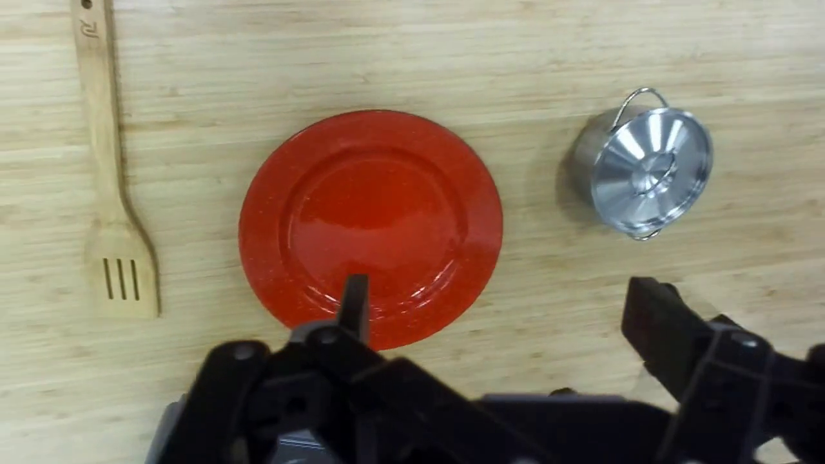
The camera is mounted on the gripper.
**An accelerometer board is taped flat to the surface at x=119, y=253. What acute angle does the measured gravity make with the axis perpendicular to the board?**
7 degrees

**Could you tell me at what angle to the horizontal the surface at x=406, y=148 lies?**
21 degrees

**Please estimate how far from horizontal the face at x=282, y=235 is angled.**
27 degrees

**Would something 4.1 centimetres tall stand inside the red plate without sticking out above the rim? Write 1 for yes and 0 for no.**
0

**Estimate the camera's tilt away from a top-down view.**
27 degrees

